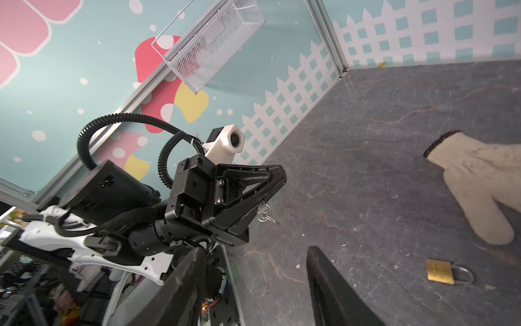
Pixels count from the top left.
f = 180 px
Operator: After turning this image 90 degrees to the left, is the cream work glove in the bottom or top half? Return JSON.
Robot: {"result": "top"}
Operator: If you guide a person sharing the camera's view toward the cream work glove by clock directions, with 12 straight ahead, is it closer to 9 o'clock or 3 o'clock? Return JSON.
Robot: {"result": "3 o'clock"}
